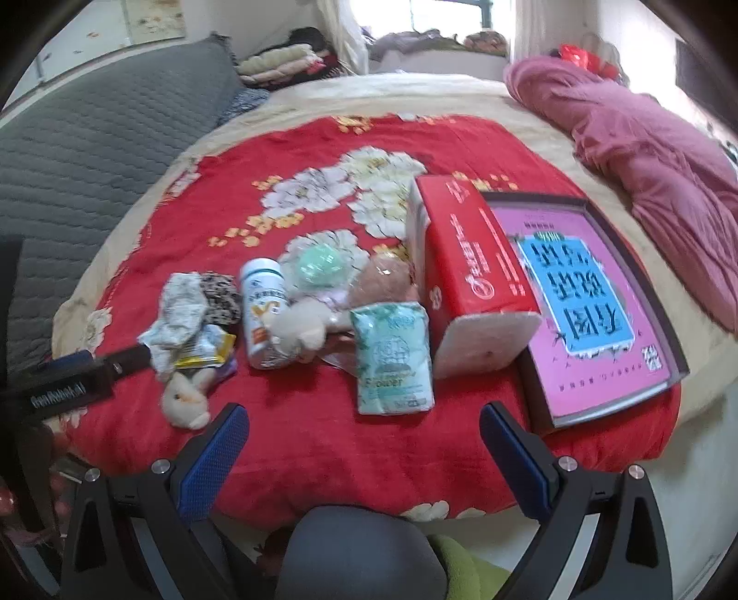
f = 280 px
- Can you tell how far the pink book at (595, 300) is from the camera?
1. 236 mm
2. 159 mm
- 1. 236 mm
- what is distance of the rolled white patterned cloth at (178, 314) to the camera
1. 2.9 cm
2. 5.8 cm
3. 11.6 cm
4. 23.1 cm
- 4. 23.1 cm
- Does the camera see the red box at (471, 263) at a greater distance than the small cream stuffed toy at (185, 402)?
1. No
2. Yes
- 1. No
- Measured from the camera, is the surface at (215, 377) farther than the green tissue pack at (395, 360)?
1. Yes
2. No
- 1. Yes
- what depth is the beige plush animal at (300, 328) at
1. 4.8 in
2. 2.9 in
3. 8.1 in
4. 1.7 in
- 3. 8.1 in
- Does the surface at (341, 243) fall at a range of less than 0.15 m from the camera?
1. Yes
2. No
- 2. No
